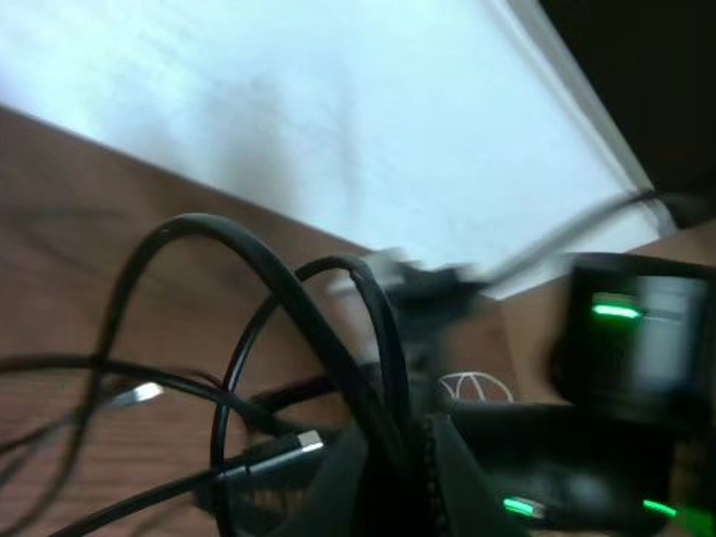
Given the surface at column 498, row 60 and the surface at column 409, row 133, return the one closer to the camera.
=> The surface at column 498, row 60
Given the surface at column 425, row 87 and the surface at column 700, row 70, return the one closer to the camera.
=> The surface at column 425, row 87
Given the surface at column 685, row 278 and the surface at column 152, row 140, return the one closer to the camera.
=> The surface at column 685, row 278
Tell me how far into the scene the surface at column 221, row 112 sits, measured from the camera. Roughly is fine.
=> 47 cm
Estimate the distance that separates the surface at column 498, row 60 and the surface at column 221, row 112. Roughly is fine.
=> 26 cm
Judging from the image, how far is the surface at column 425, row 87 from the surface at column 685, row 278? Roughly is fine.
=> 34 cm
